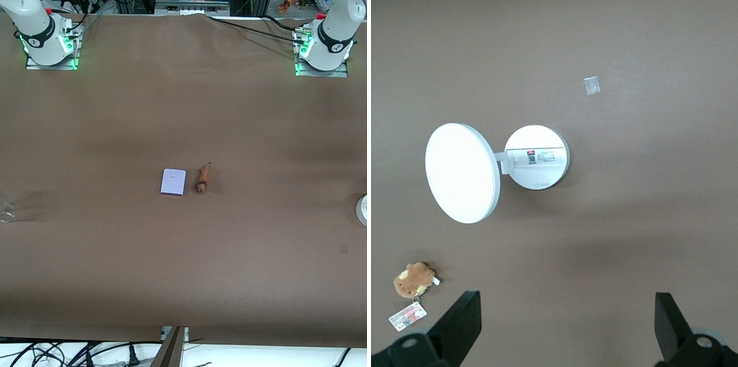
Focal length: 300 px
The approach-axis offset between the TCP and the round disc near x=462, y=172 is 17.9 cm.
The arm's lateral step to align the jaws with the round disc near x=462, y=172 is 13.3 cm left.
